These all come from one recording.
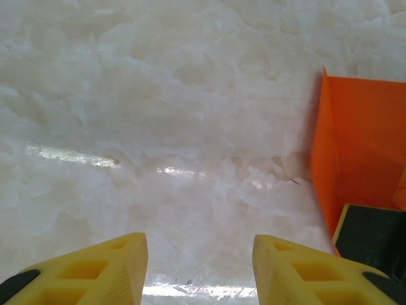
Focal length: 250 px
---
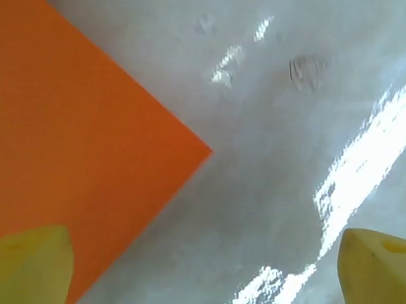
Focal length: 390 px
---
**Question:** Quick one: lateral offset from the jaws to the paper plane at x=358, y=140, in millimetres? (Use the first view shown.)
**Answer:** Right: 145 mm.

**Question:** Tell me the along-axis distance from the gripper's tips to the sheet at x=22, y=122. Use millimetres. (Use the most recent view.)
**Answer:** 40 mm.

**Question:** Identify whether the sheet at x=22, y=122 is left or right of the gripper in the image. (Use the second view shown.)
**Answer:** Left.

